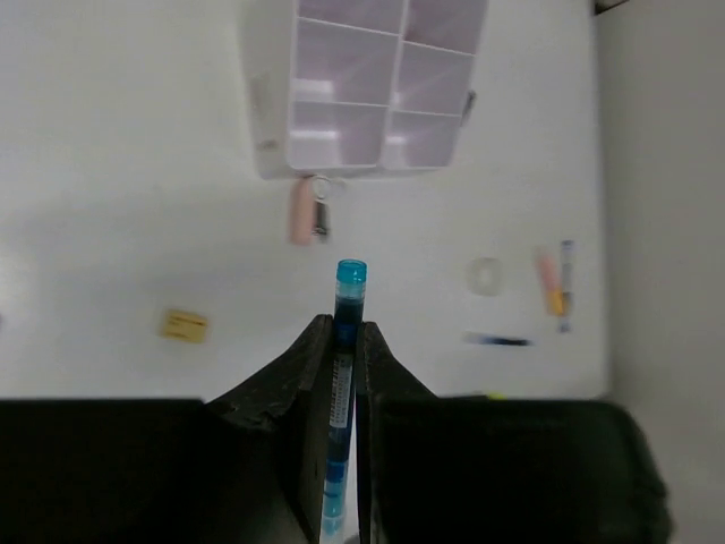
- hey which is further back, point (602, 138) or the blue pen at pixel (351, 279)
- Point (602, 138).
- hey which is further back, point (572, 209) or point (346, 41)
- Point (572, 209).
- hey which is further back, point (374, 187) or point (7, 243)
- Point (374, 187).
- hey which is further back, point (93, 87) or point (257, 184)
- Point (257, 184).
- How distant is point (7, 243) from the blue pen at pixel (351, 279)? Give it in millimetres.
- 297 millimetres.
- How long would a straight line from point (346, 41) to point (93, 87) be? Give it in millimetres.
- 198 millimetres.
